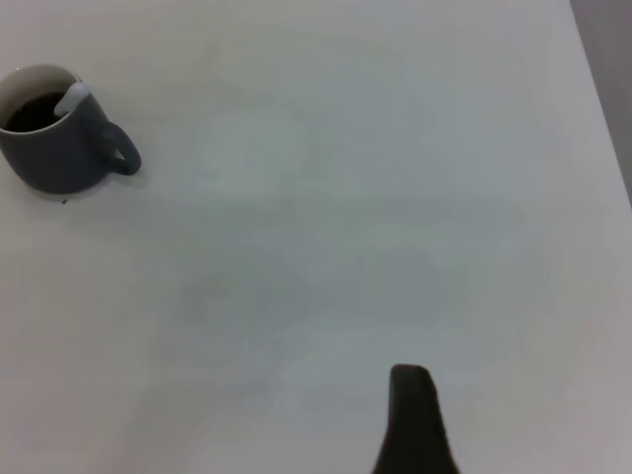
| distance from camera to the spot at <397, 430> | 9.9 cm. |
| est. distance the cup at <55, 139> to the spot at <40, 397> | 21.2 cm. |
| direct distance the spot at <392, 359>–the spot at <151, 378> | 19.3 cm. |
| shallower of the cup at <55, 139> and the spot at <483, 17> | The cup at <55, 139>. |
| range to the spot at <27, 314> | 50.7 cm. |
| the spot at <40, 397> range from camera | 47.3 cm. |
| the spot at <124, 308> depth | 51.0 cm. |
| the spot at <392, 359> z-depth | 48.6 cm. |
